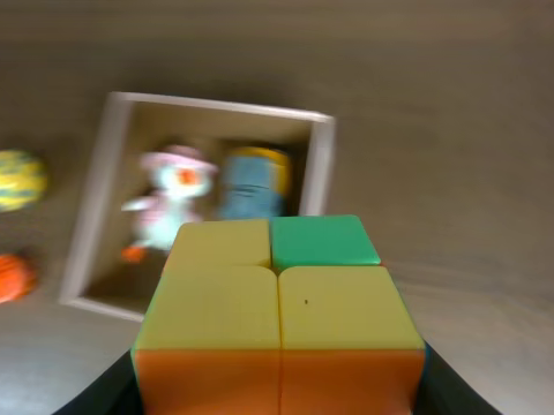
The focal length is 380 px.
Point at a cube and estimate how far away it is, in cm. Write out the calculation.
Position in the image: (313, 240)
Edges: (271, 244), (368, 238)
Span in the image = √((368 − 271)² + (244 − 238)²) = 97 px
Real span ≈ 2.4 cm
Depth = focal length × real span ÷ span in the image = 380 × 2.4 ÷ 97 = 9.4 cm
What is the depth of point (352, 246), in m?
0.090
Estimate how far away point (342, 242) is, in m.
0.091
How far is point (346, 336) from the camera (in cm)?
6.6
